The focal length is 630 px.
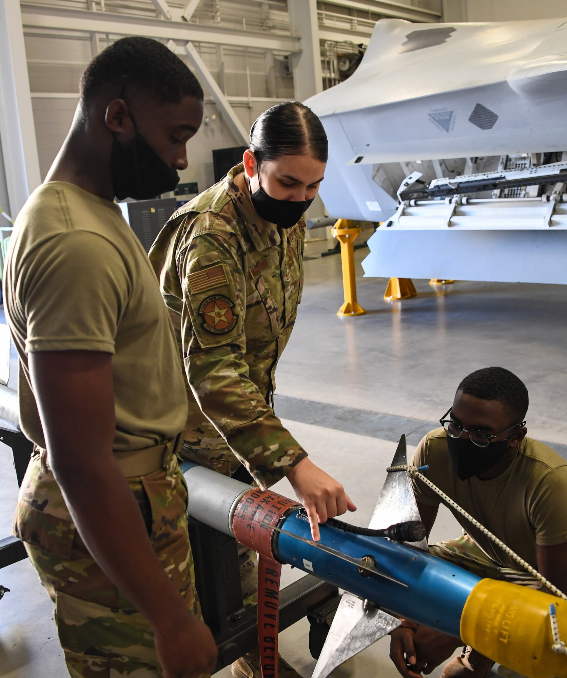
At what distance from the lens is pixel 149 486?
1.02 metres

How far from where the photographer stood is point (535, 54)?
4.77 metres

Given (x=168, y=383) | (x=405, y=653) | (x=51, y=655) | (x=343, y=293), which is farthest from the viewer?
(x=343, y=293)

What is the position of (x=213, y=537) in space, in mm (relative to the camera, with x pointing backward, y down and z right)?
(-1814, 577, -203)

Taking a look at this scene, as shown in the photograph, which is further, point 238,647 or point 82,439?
point 238,647

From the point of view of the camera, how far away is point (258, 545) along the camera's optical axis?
60.1 inches

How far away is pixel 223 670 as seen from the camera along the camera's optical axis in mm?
2025

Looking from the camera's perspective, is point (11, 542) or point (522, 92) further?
point (522, 92)

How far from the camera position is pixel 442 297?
735cm

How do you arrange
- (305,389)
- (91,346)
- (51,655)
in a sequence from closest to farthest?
1. (91,346)
2. (51,655)
3. (305,389)

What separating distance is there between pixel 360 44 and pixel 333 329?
33.4ft

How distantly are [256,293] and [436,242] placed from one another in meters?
4.34

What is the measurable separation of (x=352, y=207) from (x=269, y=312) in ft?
17.4

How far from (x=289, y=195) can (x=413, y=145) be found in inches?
181

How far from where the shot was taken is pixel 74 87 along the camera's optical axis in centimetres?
994

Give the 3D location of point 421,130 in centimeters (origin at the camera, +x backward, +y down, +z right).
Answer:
(-561, -187, 123)

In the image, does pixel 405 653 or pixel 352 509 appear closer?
pixel 352 509

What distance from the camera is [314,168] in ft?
4.83

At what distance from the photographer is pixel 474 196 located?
614cm

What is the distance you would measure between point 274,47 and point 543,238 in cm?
913

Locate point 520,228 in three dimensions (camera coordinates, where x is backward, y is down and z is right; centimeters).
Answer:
(-502, -88, 190)

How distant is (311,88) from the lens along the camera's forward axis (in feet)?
41.7

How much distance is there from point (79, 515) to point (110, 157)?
50cm
